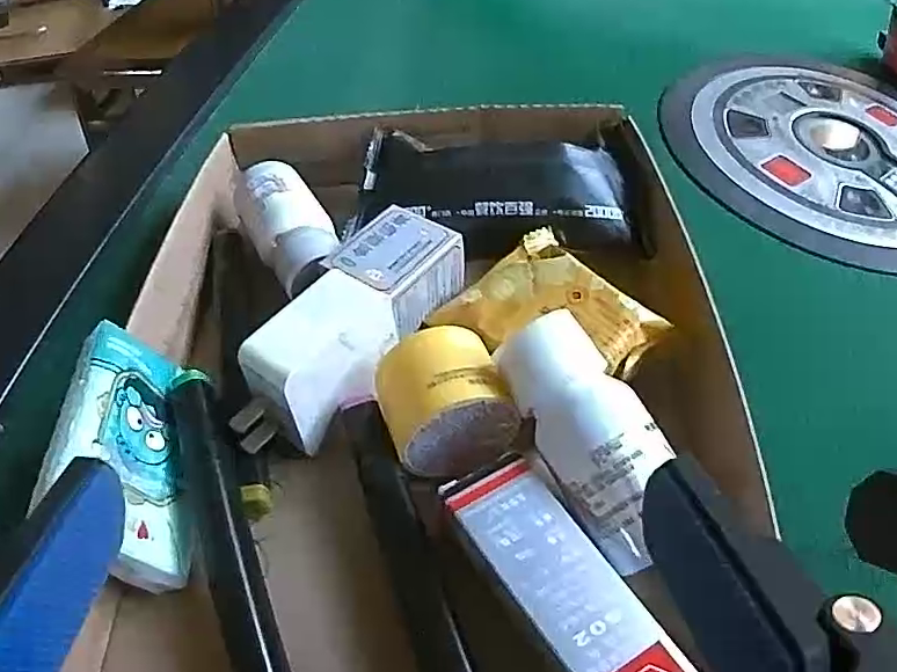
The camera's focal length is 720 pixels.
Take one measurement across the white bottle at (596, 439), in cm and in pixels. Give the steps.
Physical size ≈ 3.3 cm
Opposite edges: (549, 471), (645, 407)
Size in the image = √((645 − 549)² + (471 − 407)²) = 115 px
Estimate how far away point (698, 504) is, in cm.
9.3
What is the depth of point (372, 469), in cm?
21.8
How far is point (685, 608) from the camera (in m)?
0.089
